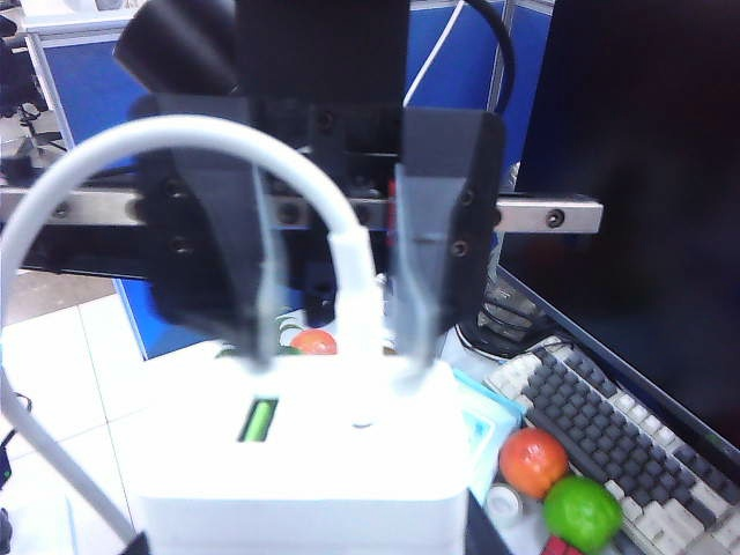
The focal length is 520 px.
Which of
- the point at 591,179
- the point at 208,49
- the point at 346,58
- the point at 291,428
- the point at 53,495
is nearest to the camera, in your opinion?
the point at 291,428

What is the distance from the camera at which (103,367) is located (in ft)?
6.020

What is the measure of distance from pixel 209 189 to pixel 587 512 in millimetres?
561

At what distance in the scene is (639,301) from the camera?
517 millimetres

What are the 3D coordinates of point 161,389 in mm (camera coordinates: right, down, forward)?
(-302, 159, 740)

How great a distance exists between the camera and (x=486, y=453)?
0.630m

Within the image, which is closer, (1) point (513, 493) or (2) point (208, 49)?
(2) point (208, 49)

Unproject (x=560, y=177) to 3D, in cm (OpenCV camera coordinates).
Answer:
(19.1, -10.2, 54.9)

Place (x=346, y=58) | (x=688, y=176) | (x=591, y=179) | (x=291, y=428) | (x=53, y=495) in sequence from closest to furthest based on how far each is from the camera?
(x=291, y=428), (x=346, y=58), (x=688, y=176), (x=591, y=179), (x=53, y=495)

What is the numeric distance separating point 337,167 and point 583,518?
21.00 inches

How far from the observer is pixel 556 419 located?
680 mm

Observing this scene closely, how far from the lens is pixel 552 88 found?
1.708 feet

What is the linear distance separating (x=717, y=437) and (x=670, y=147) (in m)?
0.277

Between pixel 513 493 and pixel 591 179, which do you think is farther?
pixel 513 493

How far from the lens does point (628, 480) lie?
611 millimetres

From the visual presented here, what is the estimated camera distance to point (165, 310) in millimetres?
150

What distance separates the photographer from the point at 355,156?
159mm

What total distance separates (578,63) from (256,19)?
1.388 ft

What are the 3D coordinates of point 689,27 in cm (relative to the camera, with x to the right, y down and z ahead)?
(23.4, -18.6, 39.3)

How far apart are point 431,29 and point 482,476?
0.581 metres

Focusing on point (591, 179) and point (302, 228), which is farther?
point (591, 179)

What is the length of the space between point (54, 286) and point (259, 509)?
8.064 ft

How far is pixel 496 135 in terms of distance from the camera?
143mm
